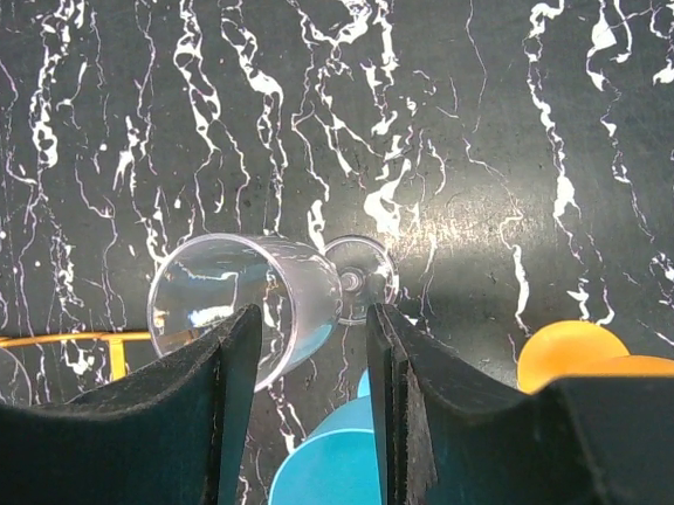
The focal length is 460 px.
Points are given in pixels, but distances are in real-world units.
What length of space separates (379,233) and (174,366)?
0.878 ft

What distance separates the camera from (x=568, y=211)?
1.033ft

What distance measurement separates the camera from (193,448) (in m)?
0.07

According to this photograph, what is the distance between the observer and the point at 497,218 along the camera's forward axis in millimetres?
326

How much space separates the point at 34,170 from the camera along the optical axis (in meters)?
0.42

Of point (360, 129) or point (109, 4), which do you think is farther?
point (109, 4)

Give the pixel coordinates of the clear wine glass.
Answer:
[233,296]

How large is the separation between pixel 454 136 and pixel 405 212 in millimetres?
65

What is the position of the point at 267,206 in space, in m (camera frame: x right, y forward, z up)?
(-0.055, 0.368, 0.037)

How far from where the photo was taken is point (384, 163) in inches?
13.59

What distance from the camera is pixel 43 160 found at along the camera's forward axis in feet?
1.38

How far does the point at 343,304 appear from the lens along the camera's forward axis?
1.155 ft

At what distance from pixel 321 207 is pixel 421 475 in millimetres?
296

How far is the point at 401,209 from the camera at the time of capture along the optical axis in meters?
0.34

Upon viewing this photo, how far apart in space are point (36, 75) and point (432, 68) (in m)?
0.36

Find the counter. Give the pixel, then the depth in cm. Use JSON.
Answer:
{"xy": [467, 237], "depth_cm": 33.1}

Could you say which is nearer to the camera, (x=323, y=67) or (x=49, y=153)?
(x=323, y=67)

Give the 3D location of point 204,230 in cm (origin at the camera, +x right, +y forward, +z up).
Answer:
(-11.0, 38.2, 1.8)
